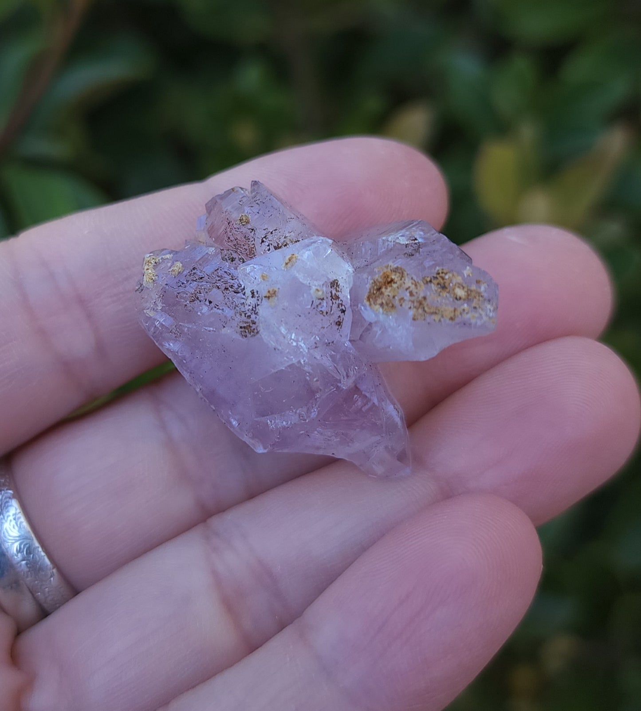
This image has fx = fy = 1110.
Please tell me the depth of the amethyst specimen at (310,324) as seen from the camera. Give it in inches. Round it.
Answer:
Roughly 5 in from the viewpoint.
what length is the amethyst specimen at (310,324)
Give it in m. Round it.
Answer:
Approximately 0.04 m.
